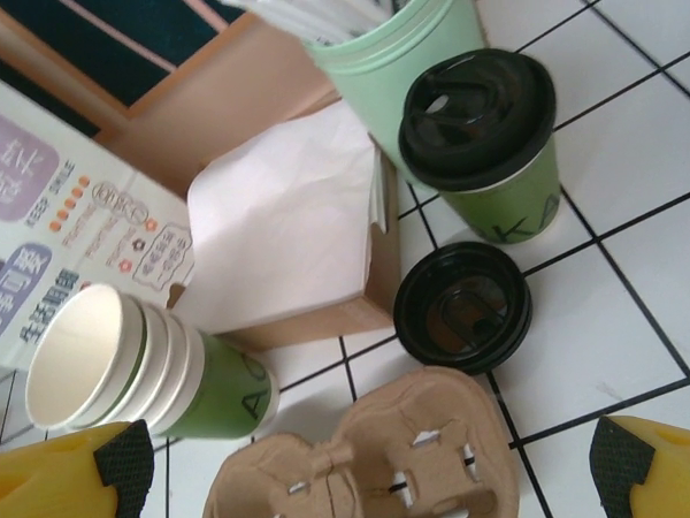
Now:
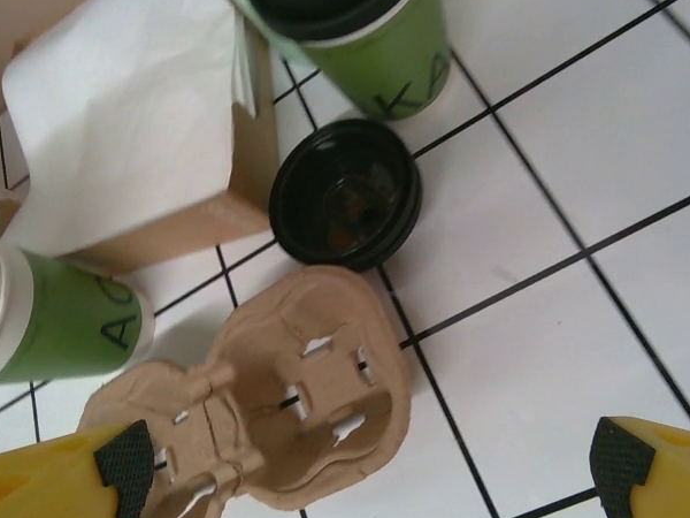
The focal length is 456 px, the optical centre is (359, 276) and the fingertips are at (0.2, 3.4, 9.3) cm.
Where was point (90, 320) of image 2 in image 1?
[235, 392]
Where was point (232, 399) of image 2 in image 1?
[351, 477]
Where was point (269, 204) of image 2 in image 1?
[394, 307]
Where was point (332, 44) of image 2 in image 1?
[467, 192]
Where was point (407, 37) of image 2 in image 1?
[528, 187]
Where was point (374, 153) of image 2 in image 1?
[488, 271]
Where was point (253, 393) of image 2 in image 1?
[368, 474]
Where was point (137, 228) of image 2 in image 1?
[282, 318]
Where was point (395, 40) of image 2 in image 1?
[517, 190]
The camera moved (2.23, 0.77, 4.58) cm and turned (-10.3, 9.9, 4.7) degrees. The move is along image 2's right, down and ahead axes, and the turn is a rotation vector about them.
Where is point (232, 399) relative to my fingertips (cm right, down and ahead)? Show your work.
Same point in image 1: (351, 477)
Lens distortion: small
Corrected for the turn = (351, 477) rotated by (10.3, -9.9, -4.7) degrees = (287, 391)
Disparity in x = 287 - 232 = 55 px
Pixels from centre = 287 - 359 = -72 px
Depth = (focal length × move right - pixels from centre × move ahead) / disparity = (456 × 2.23 - (-72) × 4.58) / 55 = (1016.88 - (-329.76)) / 55 = 1346.64 / 55 = 24.5 cm
Right of the camera = (x - centre x) × depth / focal length = (232 - 359) × 24.5 / 456 = -6.8 cm
Down from the camera = (y - centre y) × depth / focal length = (399 - 276) × 24.5 / 456 = 6.6 cm
From the fingertips = (right, down, depth) - fingertips = (-6.8, 6.6, 24.5) - (0.2, 3.4, 9.3) = (-7.0, 3.2, 15.2) cm
Between the fingers? no
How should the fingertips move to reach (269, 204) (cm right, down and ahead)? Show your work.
Same point in image 1: (394, 307)
Lens distortion: small
Corrected for the turn = (394, 307) rotated by (10.3, -9.9, -4.7) degrees = (314, 225)
Disparity in x = 314 - 269 = 45 px
Pixels from centre = 314 - 359 = -45 px
Depth = (focal length × move right - pixels from centre × move ahead) / disparity = (456 × 2.23 - (-45) × 4.58) / 45 = (1016.88 - (-206.1)) / 45 = 1222.98 / 45 = 27.2 cm
Right of the camera = (x - centre x) × depth / focal length = (269 - 359) × 27.2 / 456 = -5.4 cm
Down from the camera = (y - centre y) × depth / focal length = (204 - 276) × 27.2 / 456 = -4.3 cm
From the fingertips = (right, down, depth) - fingertips = (-5.4, -4.3, 27.2) - (0.2, 3.4, 9.3) = (-5.6, -7.7, 17.9) cm
Between the fingers? no
